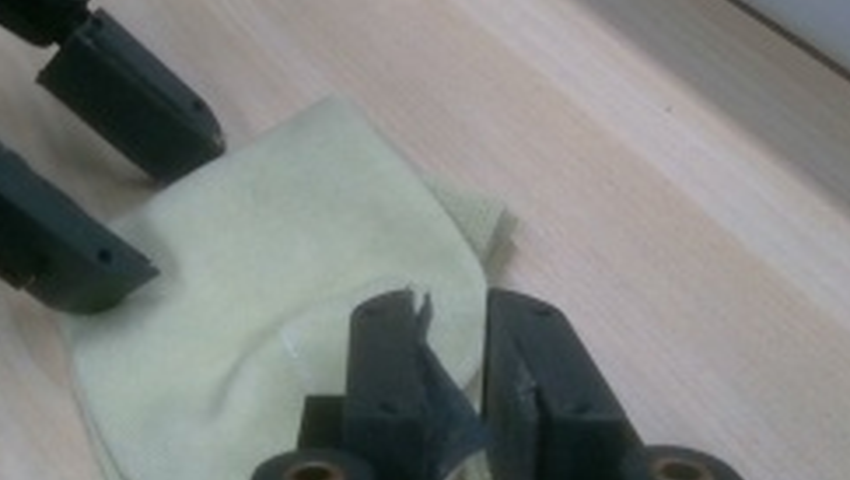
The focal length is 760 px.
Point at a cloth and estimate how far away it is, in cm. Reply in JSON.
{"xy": [306, 225], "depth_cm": 16.3}
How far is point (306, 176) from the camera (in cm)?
16.9
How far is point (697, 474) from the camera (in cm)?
6.6
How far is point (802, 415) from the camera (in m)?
0.14
